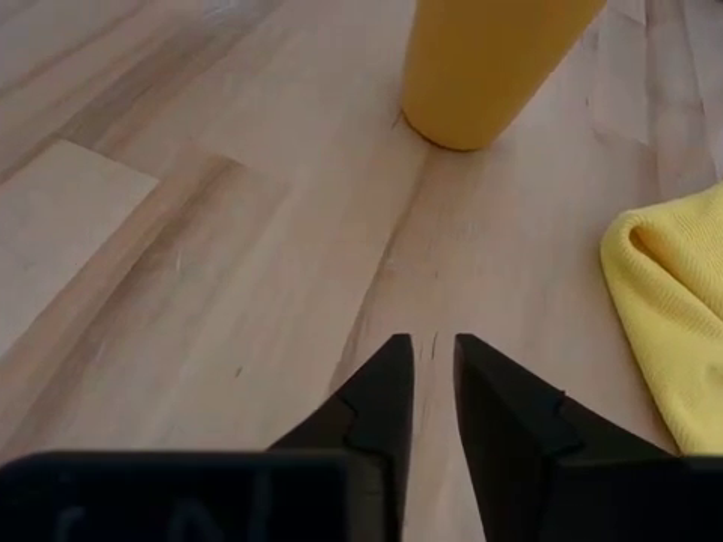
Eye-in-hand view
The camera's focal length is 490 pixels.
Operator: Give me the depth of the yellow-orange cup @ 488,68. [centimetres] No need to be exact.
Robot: 21 cm
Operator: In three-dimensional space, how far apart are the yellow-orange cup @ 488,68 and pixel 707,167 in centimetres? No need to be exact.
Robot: 20 cm
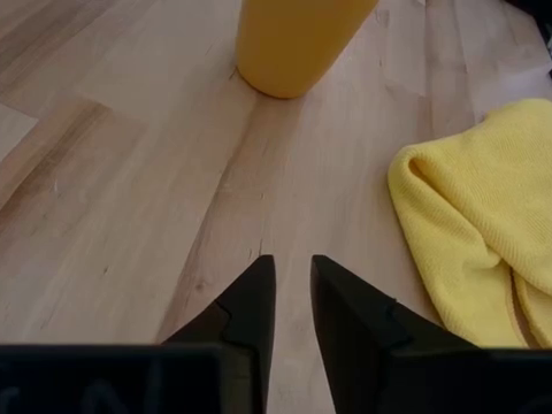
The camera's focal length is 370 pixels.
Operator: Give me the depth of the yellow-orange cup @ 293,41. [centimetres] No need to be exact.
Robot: 22 cm
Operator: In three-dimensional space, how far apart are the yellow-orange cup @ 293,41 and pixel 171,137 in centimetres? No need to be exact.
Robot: 9 cm
